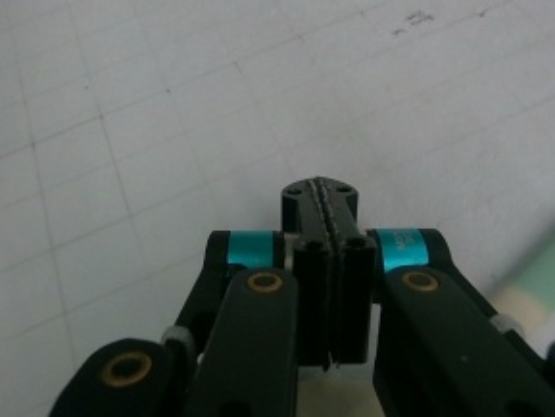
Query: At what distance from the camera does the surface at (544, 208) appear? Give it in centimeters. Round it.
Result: Somewhere near 11 cm.
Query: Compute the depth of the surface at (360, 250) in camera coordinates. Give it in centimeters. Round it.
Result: I'd estimate 7 cm.
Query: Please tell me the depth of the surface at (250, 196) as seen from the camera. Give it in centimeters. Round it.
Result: Depth: 12 cm.
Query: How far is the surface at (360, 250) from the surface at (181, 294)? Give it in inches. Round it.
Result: About 2 in, straight-line.
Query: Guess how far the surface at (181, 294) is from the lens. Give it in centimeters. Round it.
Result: Close to 11 cm.
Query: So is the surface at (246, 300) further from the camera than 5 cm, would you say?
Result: Yes
